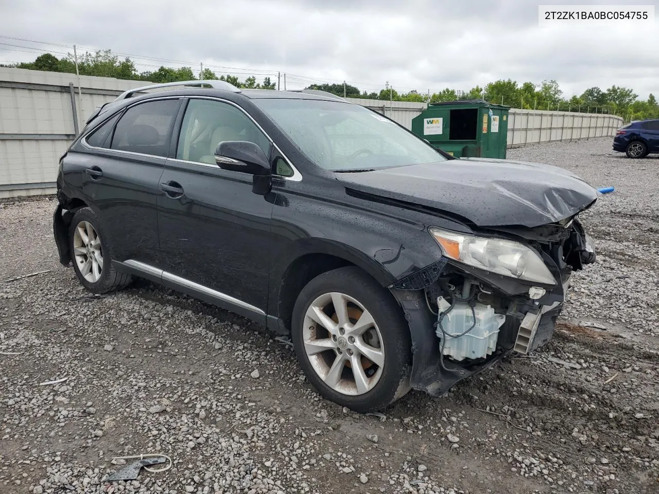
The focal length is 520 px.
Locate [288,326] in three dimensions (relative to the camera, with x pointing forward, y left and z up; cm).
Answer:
(326, 26, -50)

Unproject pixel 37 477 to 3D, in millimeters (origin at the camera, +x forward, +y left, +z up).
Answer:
(2445, 1380, -1088)

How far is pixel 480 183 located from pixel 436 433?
1362 mm

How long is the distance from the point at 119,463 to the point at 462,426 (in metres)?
1.79

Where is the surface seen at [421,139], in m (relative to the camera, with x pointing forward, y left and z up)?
(4.35, -0.77, 0.90)

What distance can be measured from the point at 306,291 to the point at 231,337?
121 cm

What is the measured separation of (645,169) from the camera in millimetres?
16422

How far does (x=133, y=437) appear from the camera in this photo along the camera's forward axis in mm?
2742

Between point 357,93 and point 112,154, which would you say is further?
point 357,93

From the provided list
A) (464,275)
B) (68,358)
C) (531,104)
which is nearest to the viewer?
(464,275)

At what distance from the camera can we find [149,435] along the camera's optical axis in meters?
2.75

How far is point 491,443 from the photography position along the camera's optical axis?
2.69 m

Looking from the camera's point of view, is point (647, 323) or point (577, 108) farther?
point (577, 108)

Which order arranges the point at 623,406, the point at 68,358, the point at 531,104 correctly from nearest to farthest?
1. the point at 623,406
2. the point at 68,358
3. the point at 531,104

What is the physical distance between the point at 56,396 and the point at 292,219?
1.80m

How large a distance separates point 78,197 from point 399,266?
338 cm

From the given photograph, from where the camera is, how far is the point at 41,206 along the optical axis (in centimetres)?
1024

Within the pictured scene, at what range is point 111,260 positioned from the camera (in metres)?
4.45

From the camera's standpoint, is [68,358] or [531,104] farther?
[531,104]

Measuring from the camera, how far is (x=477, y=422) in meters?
2.87

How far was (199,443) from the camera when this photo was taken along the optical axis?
8.82 feet

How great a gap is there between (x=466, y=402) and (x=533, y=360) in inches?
29.8

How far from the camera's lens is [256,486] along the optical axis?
2.38m
